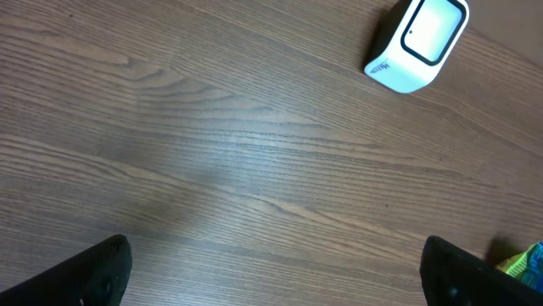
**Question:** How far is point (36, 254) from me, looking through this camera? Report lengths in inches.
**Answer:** The depth is 12 inches.

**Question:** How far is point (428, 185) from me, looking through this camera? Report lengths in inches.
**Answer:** The depth is 18 inches.

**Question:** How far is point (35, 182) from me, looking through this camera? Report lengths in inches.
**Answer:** The depth is 12 inches.

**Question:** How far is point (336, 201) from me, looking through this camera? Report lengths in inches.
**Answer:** The depth is 16 inches.

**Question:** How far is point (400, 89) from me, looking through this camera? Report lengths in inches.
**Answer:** The depth is 17 inches.

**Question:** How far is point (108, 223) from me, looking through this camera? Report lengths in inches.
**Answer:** The depth is 13 inches.

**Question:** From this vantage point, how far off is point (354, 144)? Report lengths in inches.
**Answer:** 16 inches from the camera.

